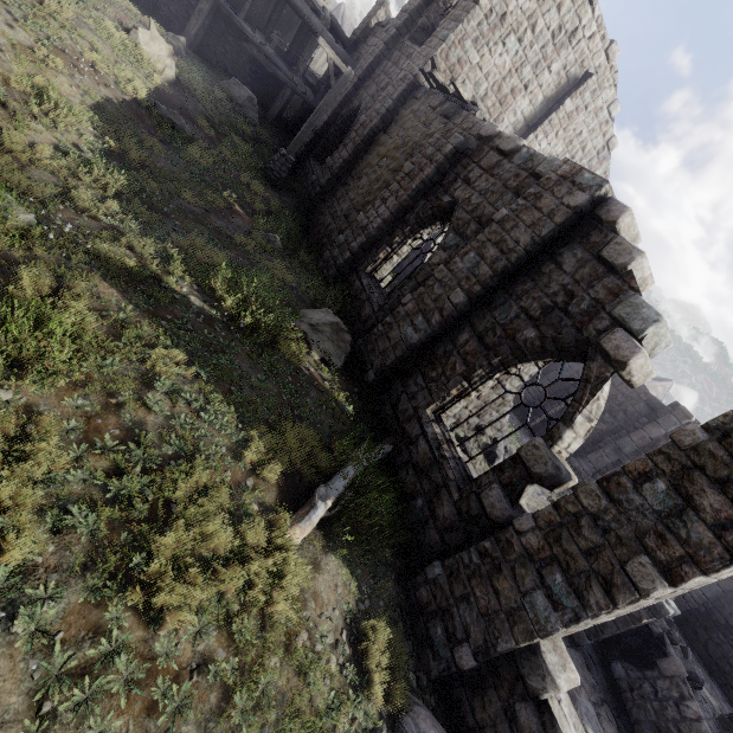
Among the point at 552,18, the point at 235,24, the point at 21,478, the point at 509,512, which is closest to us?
the point at 21,478

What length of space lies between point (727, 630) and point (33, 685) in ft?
80.6

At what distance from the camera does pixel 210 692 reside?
11.0 ft

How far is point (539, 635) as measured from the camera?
479 cm

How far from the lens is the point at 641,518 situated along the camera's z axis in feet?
15.1

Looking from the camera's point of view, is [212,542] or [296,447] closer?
[212,542]

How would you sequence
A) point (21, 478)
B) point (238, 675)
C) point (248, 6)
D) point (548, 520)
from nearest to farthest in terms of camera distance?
1. point (21, 478)
2. point (238, 675)
3. point (548, 520)
4. point (248, 6)

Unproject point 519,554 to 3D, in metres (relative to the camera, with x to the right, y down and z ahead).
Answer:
(2.14, 2.65, 5.33)

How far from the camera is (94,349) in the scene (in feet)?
14.2

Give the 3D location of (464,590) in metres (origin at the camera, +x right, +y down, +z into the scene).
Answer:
(1.46, 3.33, 5.64)

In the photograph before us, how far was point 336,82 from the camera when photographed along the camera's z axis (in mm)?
13489

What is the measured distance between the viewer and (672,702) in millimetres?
7702

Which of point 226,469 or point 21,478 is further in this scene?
point 226,469

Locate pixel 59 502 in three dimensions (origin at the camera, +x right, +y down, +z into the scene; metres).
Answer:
(-2.60, 1.16, 3.18)

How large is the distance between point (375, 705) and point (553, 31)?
766 inches

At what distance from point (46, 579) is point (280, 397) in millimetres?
3864

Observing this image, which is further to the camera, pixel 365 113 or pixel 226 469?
pixel 365 113

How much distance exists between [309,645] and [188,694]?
152 cm

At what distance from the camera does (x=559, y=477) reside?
19.1ft

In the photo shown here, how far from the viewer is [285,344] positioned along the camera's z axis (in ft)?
24.9

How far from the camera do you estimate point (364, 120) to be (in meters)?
14.6

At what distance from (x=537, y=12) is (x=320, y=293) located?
12629 millimetres

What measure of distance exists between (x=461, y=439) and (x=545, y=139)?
525 inches
